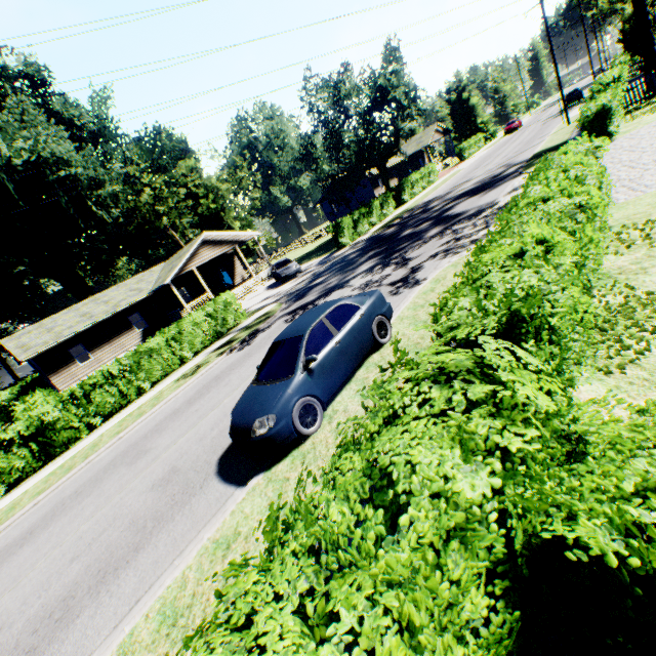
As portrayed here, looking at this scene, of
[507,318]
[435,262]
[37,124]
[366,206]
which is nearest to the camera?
[507,318]

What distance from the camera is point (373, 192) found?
47.6 metres

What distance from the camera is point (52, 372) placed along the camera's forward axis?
83.2ft

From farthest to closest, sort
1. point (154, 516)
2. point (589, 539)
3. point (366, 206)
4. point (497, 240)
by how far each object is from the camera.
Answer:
point (366, 206), point (154, 516), point (497, 240), point (589, 539)

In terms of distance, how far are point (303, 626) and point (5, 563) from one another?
34.9 feet

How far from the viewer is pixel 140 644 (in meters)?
4.12

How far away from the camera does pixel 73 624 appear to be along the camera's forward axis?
5.11 m

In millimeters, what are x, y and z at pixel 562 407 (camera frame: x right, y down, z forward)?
(1803, 612, 2525)

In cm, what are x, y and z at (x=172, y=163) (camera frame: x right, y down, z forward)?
(-2178, -2307, 4600)

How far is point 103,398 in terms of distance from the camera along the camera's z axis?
588 inches

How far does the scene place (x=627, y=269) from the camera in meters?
6.14

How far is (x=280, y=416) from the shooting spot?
19.4 ft

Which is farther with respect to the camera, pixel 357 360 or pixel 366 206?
pixel 366 206

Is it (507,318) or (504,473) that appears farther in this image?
(507,318)

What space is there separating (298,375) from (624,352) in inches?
200

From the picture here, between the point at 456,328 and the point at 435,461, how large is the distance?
1.91 m

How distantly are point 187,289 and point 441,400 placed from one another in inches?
1353

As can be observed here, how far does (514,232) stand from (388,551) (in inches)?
210

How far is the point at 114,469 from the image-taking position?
970cm

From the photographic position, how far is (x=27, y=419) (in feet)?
43.4

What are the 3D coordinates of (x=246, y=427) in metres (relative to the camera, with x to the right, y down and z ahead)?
(-1.51, 1.85, 6.08)

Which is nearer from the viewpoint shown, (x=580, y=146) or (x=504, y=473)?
(x=504, y=473)

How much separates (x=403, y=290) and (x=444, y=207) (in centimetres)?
1341
